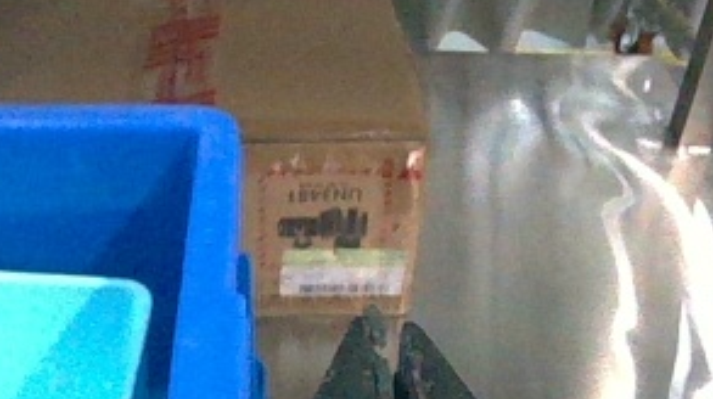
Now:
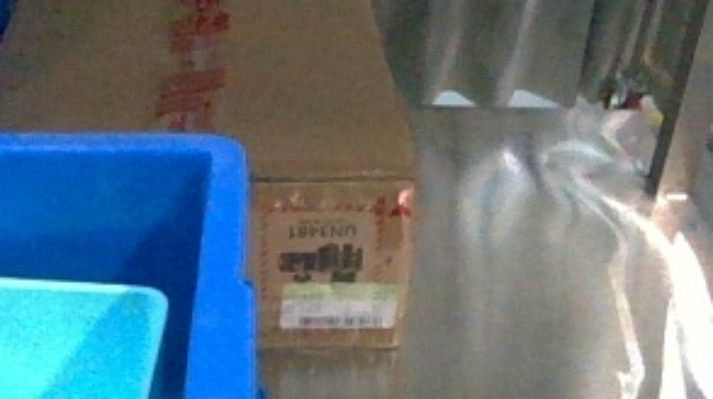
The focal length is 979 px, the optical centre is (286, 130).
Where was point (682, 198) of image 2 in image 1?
[704, 152]
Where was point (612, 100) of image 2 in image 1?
[622, 41]
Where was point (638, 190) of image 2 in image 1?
[656, 143]
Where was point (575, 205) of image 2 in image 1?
[587, 158]
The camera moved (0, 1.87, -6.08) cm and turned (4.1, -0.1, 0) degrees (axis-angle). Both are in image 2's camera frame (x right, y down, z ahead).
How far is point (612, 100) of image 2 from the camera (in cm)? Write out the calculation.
In image 1: (622, 41)
Lens distortion: small
With the camera's turn undone = (622, 41) rotated by (-4.1, 0.1, 0) degrees = (623, 111)
Shift in x = 623 - 612 = 11 px
Pixels from centre = 623 - 286 = 337 px
Depth = (focal length * move right - pixels from centre * move ahead) / shift = (979 * 0 - 337 * (-6.08)) / 11 = (0 - (-2048.96)) / 11 = 2048.96 / 11 = 186.3 cm
